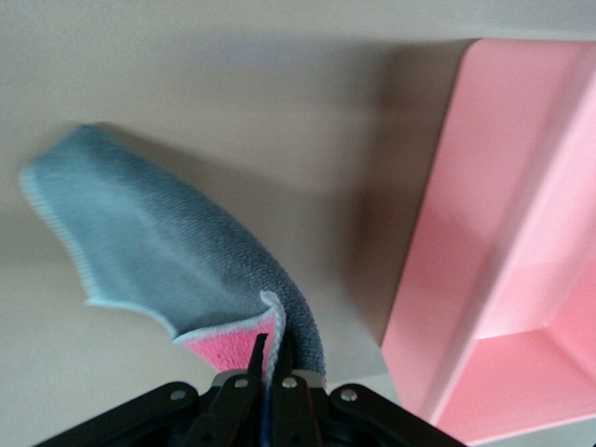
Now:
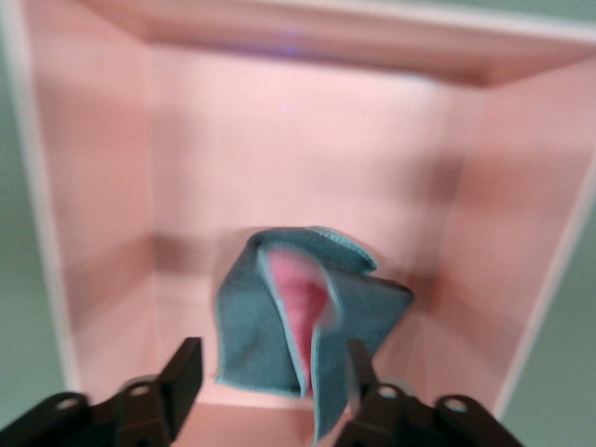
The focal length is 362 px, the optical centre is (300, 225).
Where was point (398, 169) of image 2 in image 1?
out of view
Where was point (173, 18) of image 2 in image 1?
out of view
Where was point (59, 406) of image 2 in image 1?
on the gripper
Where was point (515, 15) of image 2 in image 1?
out of view
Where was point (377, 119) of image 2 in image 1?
out of view
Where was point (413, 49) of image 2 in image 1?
out of view
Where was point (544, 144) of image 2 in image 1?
out of view
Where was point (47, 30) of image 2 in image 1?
[571, 81]
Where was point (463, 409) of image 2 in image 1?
on the gripper
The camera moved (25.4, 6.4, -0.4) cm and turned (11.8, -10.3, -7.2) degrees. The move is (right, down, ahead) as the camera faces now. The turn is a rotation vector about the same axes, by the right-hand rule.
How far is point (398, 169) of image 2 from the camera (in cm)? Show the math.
In image 1: out of view, so can't triangulate
Depth ~ 25.6 cm
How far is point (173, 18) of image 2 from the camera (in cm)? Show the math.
In image 1: out of view, so can't triangulate
Depth ~ 16.4 cm
